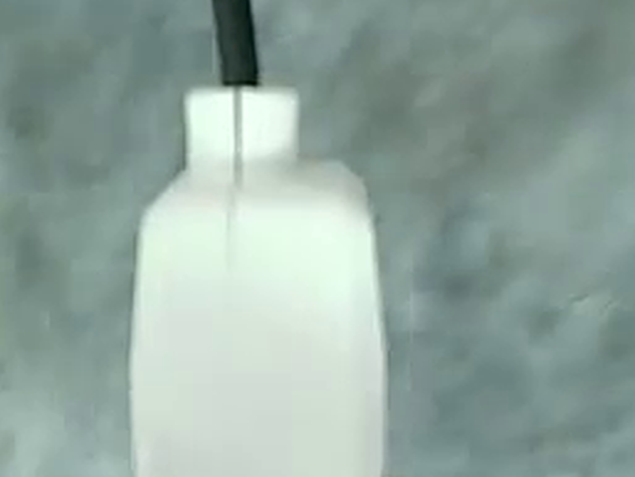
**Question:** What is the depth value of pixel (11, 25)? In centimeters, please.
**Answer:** approximately 14.3 centimeters

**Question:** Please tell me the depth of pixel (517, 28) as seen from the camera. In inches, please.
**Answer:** approximately 5.5 inches

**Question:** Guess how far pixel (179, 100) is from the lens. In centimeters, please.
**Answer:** approximately 14.5 centimeters

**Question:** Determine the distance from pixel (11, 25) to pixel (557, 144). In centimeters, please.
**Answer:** approximately 7.0 centimeters

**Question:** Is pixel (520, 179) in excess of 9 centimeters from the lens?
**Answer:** yes

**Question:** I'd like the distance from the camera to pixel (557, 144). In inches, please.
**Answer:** approximately 5.6 inches

